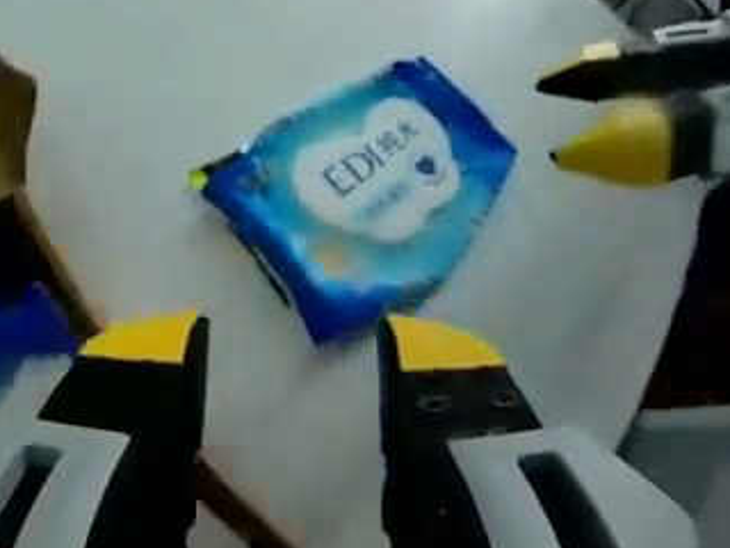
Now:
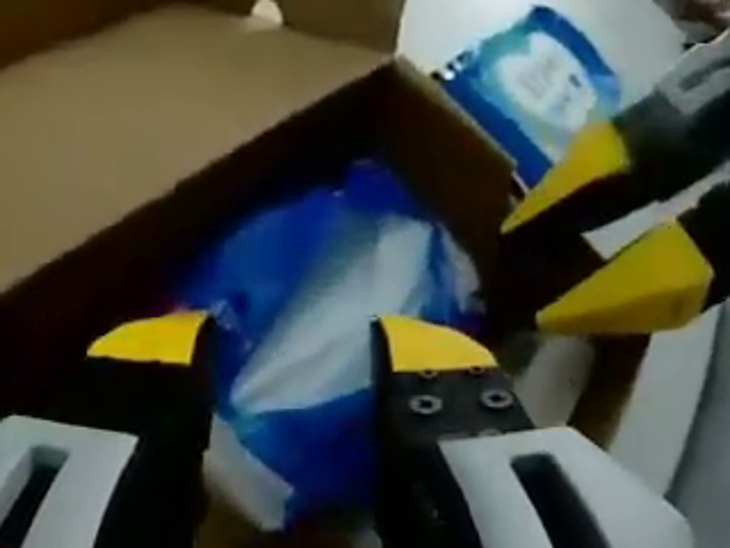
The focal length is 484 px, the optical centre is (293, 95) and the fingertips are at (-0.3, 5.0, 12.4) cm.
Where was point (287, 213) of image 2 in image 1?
out of view
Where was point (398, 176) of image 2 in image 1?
[59, 303]
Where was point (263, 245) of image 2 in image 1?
out of view
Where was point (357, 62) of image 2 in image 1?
out of view
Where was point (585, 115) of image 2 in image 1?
[424, 217]
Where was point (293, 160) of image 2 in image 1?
out of view
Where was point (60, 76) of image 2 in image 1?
out of view
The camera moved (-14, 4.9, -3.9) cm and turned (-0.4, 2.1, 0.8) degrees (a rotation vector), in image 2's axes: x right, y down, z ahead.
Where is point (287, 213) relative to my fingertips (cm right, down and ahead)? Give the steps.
Same point in image 1: out of view, so can't triangulate
Estimated depth ≈ 16.1 cm
Right of the camera = (x − centre x) × depth ÷ focal length = (287 − 293) × 16.1 ÷ 484 = -0.2 cm
Down from the camera = (y − centre y) × depth ÷ focal length = (213 − 95) × 16.1 ÷ 484 = 3.9 cm
From the fingertips = (right, down, depth) − fingertips = (-0.2, 3.9, 16.1) − (-0.3, 5.0, 12.4) = (0.1, -1.1, 3.7) cm
Is that point where the fingertips would close? no
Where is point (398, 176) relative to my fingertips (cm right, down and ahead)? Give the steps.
Same point in image 1: (59, 303)
Lens distortion: too large to triangulate
Estimated depth ≈ 19.5 cm
Right of the camera ≈ 4.3 cm
Down from the camera ≈ 3.4 cm
From the fingertips = (right, down, depth) − fingertips = (4.3, 3.4, 19.5) − (-0.3, 5.0, 12.4) = (4.6, -1.6, 7.1) cm
Is that point where the fingertips would close? no
